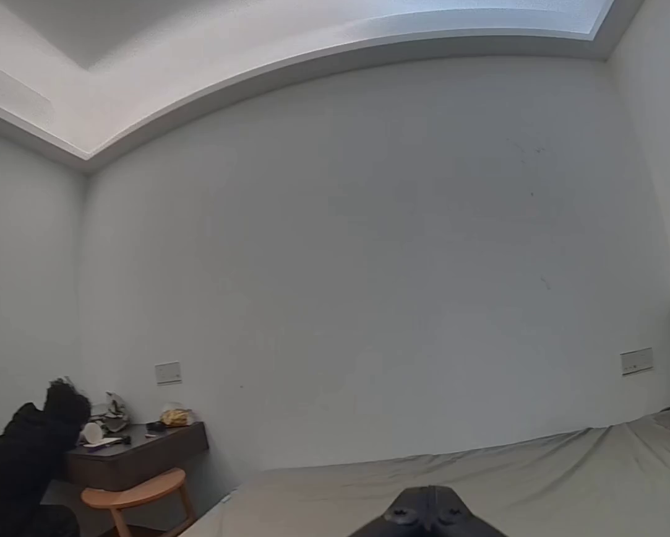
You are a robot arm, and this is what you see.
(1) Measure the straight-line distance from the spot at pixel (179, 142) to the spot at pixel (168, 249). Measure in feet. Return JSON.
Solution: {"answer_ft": 2.1}
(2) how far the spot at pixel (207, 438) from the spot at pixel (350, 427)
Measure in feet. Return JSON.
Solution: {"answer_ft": 2.4}
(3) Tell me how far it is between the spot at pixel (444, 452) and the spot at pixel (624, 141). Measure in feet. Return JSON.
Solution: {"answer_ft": 5.6}
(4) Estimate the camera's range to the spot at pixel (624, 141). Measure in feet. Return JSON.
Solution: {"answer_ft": 4.1}
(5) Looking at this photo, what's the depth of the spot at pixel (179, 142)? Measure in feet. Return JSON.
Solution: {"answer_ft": 6.2}
